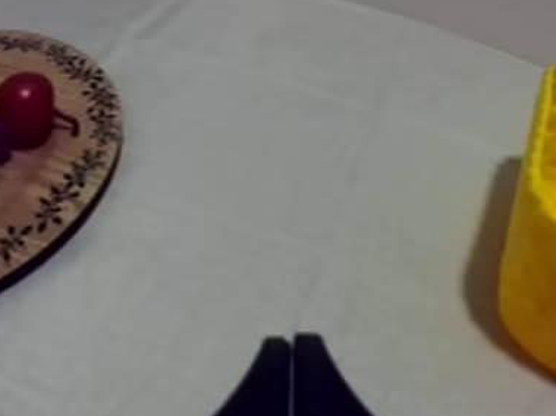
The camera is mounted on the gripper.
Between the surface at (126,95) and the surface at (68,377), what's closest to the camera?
the surface at (68,377)
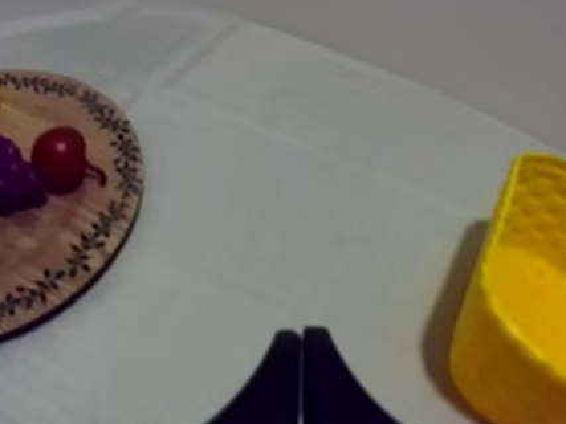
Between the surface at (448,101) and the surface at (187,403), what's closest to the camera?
the surface at (187,403)
